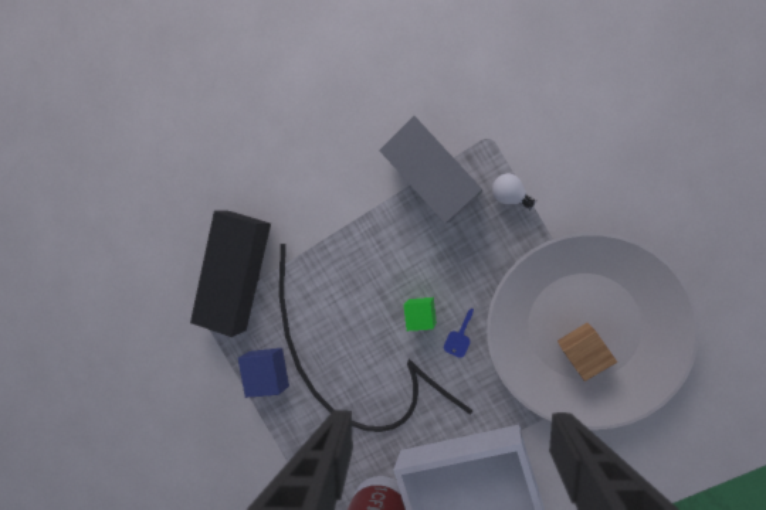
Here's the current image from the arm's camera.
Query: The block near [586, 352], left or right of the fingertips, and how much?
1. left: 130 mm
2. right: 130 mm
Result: 2. right: 130 mm
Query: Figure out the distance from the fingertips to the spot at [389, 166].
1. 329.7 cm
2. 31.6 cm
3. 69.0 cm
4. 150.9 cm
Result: 2. 31.6 cm
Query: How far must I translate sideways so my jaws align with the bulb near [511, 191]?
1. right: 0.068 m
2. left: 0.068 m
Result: 1. right: 0.068 m
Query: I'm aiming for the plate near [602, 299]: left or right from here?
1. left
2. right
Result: 2. right
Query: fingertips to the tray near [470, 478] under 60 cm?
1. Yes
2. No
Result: 1. Yes
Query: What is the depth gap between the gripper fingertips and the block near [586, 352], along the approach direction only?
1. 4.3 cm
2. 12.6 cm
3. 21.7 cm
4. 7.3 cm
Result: 3. 21.7 cm
